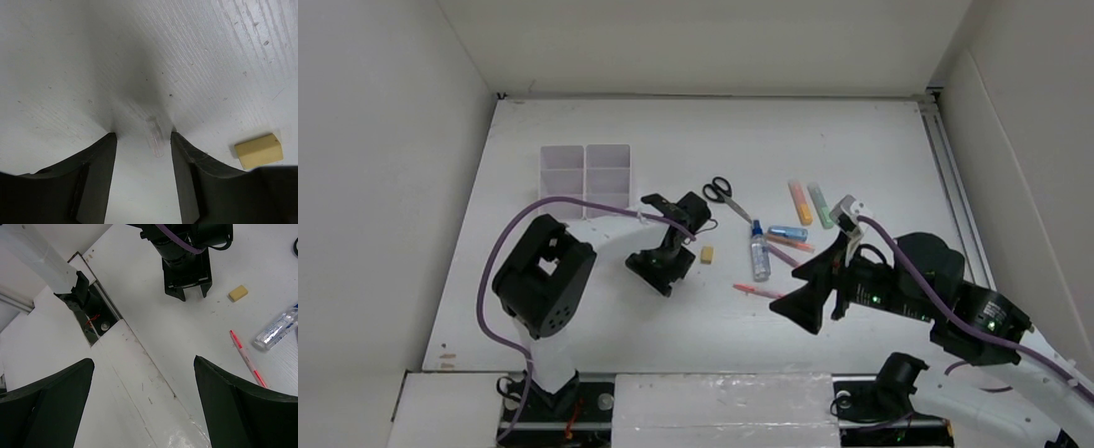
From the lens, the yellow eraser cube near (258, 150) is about 14.4 centimetres away.
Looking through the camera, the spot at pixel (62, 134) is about 15.0 centimetres away.
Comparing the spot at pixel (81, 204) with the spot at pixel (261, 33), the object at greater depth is the spot at pixel (261, 33).
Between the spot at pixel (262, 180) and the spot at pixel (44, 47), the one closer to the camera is the spot at pixel (262, 180).
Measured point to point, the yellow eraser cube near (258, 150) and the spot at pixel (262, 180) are 13.0 centimetres apart.
